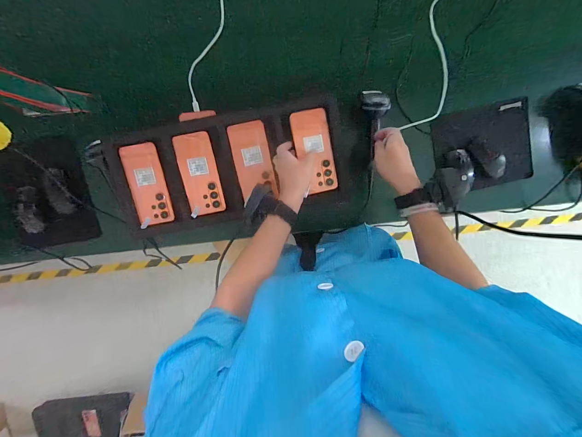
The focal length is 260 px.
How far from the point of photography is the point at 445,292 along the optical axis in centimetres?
30.3

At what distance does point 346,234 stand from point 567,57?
0.67m

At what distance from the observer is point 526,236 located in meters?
0.30

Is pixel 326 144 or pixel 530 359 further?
pixel 326 144

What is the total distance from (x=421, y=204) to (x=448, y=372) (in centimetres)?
29.6

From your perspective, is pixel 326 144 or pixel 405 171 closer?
pixel 405 171

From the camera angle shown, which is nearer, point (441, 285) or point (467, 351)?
point (467, 351)

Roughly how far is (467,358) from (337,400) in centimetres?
11.6

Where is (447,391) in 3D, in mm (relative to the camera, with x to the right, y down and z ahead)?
(116, 129, 195)

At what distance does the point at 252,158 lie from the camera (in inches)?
21.79

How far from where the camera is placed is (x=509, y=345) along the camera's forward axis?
0.740ft

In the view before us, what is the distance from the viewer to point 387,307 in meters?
0.29

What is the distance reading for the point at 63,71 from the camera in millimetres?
510

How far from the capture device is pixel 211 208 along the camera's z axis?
1.873 ft

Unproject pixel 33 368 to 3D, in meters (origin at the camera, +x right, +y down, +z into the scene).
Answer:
(-1.464, 0.854, 1.493)

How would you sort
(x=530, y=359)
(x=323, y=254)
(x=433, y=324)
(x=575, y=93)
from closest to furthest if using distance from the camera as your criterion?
(x=530, y=359) < (x=433, y=324) < (x=323, y=254) < (x=575, y=93)

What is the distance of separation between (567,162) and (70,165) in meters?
1.20

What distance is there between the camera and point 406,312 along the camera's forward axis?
284 mm

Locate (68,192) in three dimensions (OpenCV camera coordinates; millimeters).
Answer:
(-542, -63, 638)

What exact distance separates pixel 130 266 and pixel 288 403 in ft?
4.84

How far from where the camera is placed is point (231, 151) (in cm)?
55.0

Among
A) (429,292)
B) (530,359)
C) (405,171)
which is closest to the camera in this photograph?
(530,359)

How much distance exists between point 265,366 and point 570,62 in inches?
36.54
